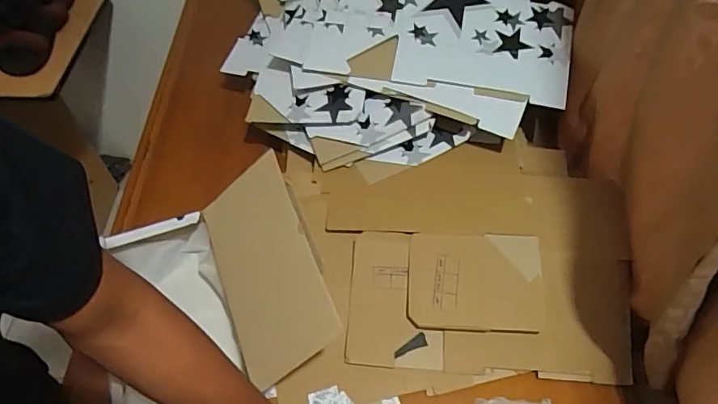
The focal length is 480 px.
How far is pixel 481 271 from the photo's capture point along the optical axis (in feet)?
2.227

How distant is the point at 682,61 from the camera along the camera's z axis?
512 mm

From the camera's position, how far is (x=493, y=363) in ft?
2.157

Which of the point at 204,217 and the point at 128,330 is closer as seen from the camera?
the point at 128,330

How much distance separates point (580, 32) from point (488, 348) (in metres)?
0.509

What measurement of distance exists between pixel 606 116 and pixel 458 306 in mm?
355

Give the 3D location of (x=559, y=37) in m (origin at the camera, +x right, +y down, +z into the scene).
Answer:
(0.321, -0.263, 0.766)

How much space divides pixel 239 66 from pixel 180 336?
0.607 m

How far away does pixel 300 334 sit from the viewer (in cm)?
53.9

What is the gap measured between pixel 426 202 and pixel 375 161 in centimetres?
11.2

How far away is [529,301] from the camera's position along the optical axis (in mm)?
669

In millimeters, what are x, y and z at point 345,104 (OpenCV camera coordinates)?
(-21, -155, 763)

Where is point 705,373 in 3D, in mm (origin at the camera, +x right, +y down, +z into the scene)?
(356, 176, 491)

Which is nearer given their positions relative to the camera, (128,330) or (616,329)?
(128,330)

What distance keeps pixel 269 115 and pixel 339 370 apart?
41.3cm

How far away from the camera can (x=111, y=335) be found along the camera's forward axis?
1.228 feet

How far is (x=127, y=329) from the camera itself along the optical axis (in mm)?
378

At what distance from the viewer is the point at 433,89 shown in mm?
751

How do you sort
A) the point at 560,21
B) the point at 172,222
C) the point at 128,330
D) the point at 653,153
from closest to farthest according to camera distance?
the point at 128,330 < the point at 653,153 < the point at 172,222 < the point at 560,21

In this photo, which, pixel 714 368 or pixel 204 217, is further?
pixel 204 217

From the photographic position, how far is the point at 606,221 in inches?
28.02

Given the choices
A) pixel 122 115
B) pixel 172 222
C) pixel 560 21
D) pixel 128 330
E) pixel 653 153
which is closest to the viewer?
pixel 128 330

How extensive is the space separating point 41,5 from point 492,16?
3.075 ft
